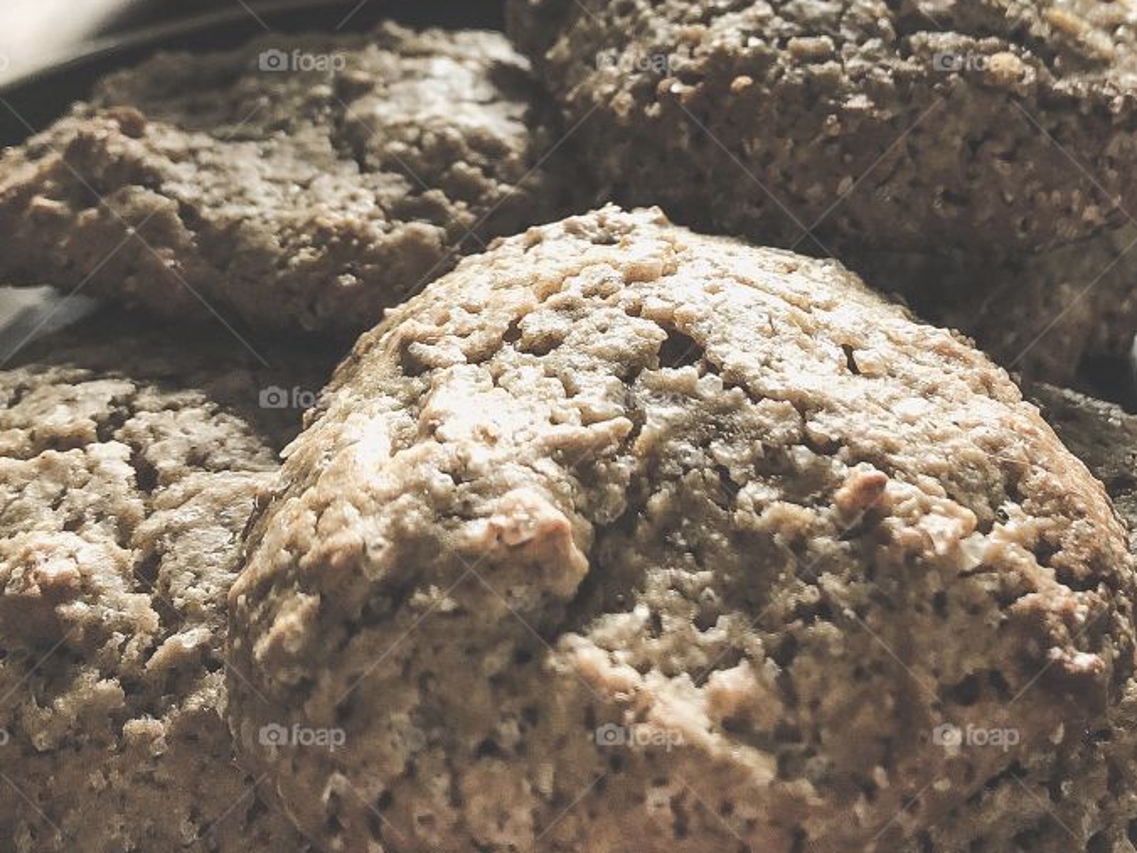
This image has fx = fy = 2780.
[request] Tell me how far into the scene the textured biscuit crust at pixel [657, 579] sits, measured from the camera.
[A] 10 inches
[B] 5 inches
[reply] A
